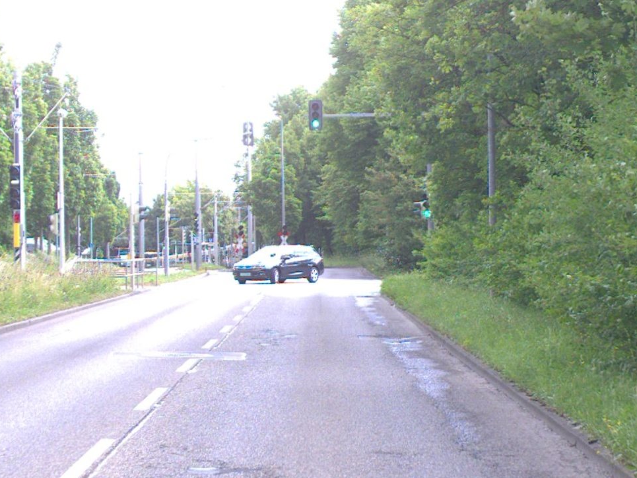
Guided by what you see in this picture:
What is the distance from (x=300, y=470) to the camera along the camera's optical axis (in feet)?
50.1

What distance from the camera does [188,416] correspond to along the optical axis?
64.7 feet

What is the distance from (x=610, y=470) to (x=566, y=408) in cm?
415

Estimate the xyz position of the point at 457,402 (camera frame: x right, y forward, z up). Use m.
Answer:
(1.37, 22.22, -1.60)

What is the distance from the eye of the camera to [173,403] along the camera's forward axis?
70.2 feet

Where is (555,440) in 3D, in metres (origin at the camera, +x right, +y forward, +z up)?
(1.86, 17.75, -1.57)

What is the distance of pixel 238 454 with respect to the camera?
53.6ft

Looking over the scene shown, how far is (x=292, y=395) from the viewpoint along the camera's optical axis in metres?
22.8

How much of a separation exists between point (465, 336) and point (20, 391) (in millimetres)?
12780

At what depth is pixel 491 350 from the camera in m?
28.9

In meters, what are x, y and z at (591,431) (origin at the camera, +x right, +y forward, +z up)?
(2.10, 17.32, -1.47)

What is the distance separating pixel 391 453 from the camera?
16454mm

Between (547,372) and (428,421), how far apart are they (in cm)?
275

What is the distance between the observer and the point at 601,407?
17.8 m

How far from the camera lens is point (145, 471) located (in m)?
15.1
